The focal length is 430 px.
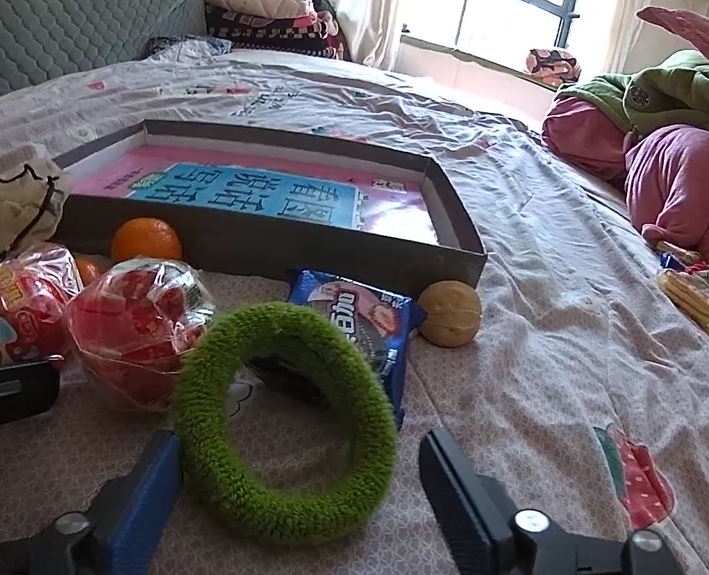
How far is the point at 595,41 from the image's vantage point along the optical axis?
2.320 m

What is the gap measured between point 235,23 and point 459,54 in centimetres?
162.4

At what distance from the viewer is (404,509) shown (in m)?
0.130

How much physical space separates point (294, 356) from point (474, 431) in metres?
0.080

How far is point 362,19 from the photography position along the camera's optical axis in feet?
7.549

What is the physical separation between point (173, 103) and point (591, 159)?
0.852 m

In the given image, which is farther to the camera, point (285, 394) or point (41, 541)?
point (285, 394)

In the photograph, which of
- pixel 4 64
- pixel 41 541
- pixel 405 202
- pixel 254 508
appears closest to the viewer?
pixel 41 541

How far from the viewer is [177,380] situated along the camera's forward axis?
116mm

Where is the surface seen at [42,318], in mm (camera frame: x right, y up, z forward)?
(-107, -8, 119)

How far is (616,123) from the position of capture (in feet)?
2.640

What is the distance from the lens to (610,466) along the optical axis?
0.513 ft

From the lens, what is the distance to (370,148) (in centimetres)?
40.9

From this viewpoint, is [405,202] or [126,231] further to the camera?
[405,202]

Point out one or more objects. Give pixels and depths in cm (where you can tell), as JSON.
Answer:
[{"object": "blue cookie packet", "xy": [364, 318], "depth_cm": 17.6}, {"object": "green fuzzy ring", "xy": [285, 419]}, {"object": "red wrapped ball", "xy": [138, 326], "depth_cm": 12.2}, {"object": "walnut", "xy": [450, 314], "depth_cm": 20.1}]

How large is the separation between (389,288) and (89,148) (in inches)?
11.16

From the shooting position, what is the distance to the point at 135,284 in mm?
131

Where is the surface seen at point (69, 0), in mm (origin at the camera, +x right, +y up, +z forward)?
(-702, 787, 738)
